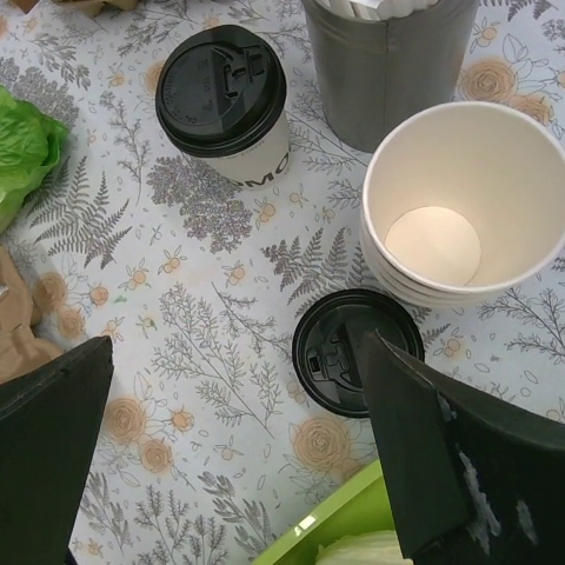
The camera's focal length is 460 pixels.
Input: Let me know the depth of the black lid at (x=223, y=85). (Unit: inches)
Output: 11.7
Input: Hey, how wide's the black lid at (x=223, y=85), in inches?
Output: 3.4
